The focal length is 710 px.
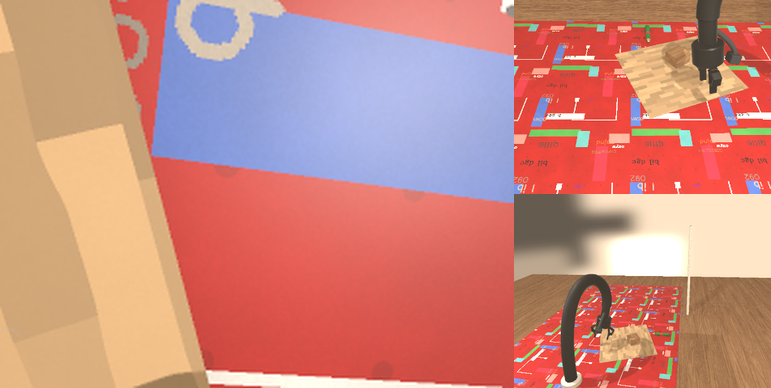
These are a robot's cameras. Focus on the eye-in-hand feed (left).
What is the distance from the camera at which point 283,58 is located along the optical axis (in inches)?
4.91

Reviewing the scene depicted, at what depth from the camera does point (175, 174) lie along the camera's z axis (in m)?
0.123

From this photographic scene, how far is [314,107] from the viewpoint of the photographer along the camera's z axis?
4.99 inches

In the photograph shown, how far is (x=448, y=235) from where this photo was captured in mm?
135

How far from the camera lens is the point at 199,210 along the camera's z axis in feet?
0.408

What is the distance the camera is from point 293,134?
127mm

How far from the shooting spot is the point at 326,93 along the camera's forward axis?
0.417ft
